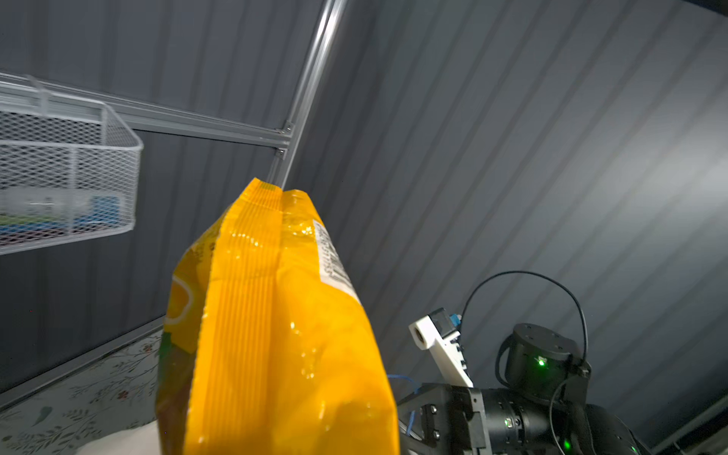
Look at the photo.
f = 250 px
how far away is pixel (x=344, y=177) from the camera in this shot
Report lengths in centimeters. 64.6 cm
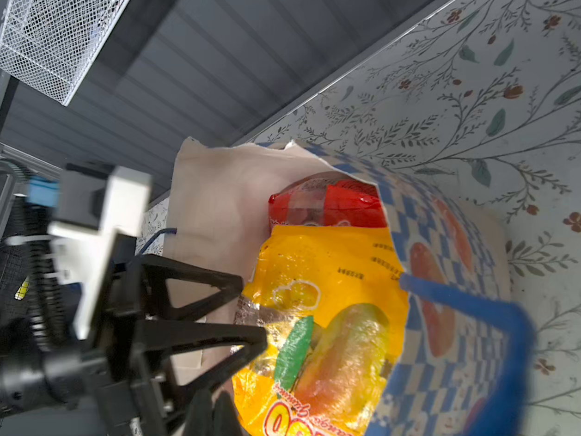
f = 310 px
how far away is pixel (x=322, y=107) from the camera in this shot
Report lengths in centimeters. 59.2 cm
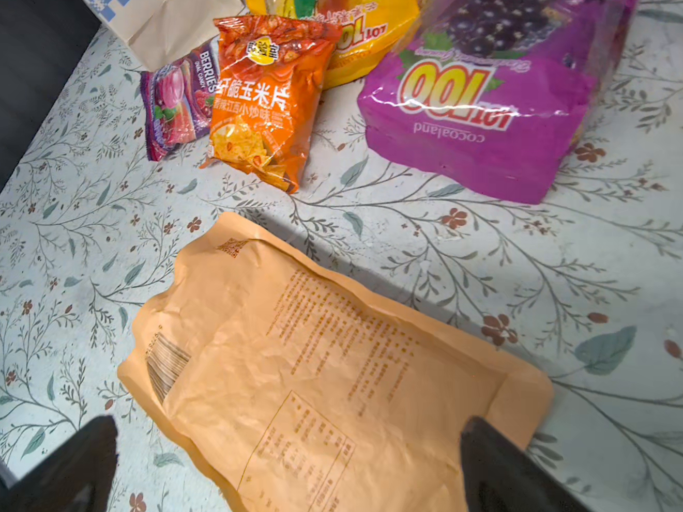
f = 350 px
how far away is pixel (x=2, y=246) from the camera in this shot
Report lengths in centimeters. 44.5 cm
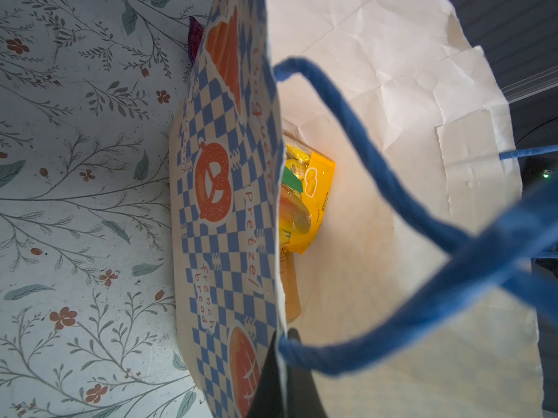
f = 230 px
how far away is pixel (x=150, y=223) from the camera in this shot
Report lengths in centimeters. 28.0 cm
